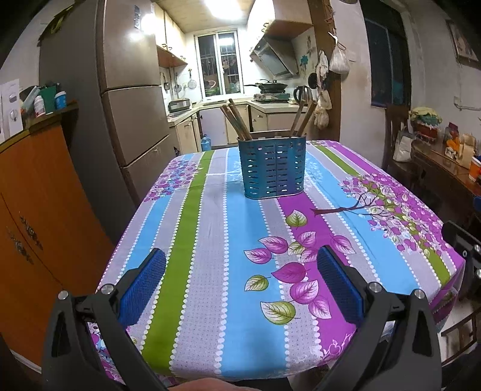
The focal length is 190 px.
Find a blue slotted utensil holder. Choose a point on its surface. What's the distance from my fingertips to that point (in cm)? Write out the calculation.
Where the fingertips would meet: at (241, 247), depth ≈ 13.1 cm
Blue slotted utensil holder: at (273, 160), depth ≈ 38.5 cm
Ahead = object depth - fingertip depth = 38.5 - 13.1 = 25.4 cm
Right of the fingertips ≈ 6.8 cm
Down from the fingertips ≈ -11.6 cm
Distance = √(ahead² + right² + down²) = √(25.4² + 6.8² + (-11.6)²) = 28.7 cm
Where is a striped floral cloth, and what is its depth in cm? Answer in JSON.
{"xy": [243, 303], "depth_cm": 22.5}
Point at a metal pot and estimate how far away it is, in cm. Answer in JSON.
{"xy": [271, 87], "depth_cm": 195.2}
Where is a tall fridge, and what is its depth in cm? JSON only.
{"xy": [117, 128], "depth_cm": 60.4}
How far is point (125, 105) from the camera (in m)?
0.63
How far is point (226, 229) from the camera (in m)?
0.36
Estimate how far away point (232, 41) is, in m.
2.53
